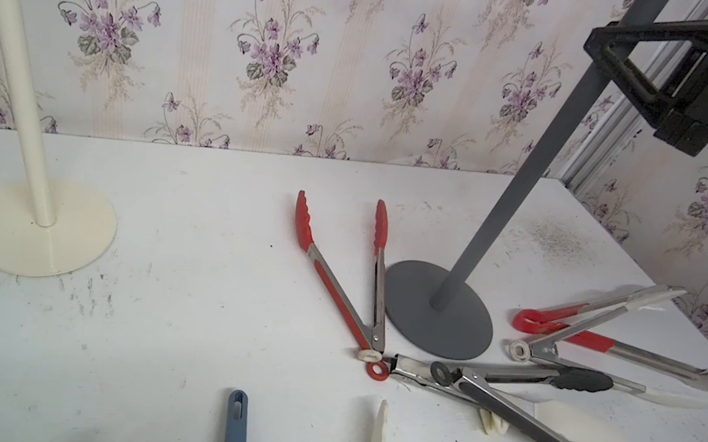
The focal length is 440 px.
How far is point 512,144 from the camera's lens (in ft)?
2.93

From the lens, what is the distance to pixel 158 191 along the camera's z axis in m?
0.51

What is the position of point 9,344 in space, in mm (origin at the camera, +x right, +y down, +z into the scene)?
(-289, 96, 322)

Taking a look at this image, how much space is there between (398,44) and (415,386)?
0.45 meters

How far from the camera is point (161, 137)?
61.0 cm

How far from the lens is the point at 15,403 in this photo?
293mm

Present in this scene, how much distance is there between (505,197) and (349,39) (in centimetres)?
32.7

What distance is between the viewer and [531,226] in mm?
766

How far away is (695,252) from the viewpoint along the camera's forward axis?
82.2 centimetres

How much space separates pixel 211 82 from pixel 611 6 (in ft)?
2.04

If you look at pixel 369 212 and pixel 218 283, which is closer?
pixel 218 283

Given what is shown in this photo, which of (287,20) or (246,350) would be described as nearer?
(246,350)

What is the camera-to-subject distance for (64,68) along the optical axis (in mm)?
505

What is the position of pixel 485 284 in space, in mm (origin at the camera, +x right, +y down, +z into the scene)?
(169, 82, 617)

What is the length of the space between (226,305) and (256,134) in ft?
1.03

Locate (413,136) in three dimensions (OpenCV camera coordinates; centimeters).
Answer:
(9.4, -13.0, 79.1)

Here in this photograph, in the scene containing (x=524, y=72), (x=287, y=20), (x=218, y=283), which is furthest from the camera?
(x=524, y=72)

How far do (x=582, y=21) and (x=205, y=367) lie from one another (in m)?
0.74

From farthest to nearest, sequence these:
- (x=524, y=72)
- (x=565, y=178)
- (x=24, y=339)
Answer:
(x=565, y=178) → (x=524, y=72) → (x=24, y=339)

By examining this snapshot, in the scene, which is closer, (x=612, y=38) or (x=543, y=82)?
(x=612, y=38)

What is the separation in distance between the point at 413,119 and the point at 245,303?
0.45m

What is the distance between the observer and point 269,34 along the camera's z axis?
1.948ft

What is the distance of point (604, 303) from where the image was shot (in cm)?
64.8
